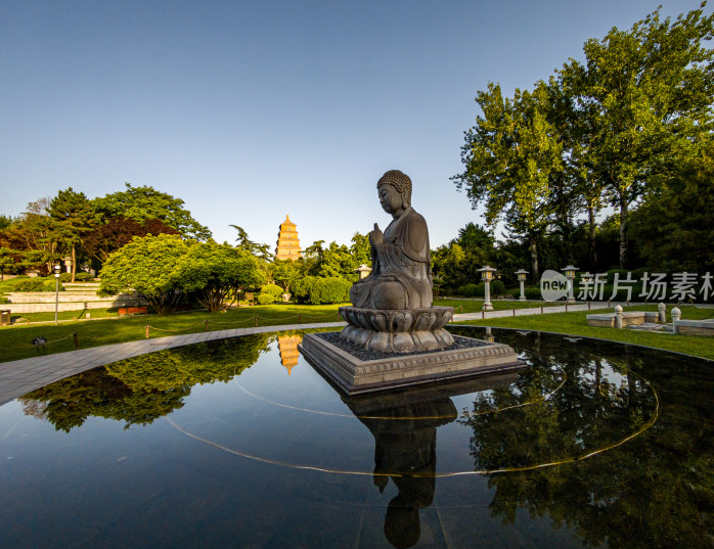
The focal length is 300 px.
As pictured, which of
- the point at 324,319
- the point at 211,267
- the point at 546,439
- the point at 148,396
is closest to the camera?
the point at 546,439

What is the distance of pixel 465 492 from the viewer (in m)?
2.18

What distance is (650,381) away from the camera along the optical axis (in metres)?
4.51

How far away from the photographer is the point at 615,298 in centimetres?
2037

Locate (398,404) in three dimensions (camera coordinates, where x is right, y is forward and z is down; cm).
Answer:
(54, 383, 172)

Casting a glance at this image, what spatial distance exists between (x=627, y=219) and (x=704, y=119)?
770 centimetres

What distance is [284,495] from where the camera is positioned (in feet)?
7.26

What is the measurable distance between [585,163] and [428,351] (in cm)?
2600

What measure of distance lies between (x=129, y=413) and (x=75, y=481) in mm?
1529

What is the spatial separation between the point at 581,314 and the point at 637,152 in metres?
15.1

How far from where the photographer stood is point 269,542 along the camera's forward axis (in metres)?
1.77

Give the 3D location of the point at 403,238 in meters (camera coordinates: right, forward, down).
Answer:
(0.92, 5.89, -0.67)

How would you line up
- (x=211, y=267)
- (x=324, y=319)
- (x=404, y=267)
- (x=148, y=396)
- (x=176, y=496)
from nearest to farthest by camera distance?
1. (x=176, y=496)
2. (x=148, y=396)
3. (x=404, y=267)
4. (x=324, y=319)
5. (x=211, y=267)

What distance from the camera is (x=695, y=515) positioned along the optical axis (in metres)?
1.87

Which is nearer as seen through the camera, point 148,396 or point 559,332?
point 148,396

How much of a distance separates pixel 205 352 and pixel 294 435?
18.1 ft

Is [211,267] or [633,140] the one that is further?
[633,140]

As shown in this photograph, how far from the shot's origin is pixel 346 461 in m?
2.64

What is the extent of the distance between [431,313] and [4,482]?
17.3 feet

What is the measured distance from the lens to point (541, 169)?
78.4 ft

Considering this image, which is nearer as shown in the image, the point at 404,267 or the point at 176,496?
the point at 176,496

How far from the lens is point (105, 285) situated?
55.4ft

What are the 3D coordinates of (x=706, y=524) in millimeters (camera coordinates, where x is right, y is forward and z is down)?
(2194, 1798, 1581)
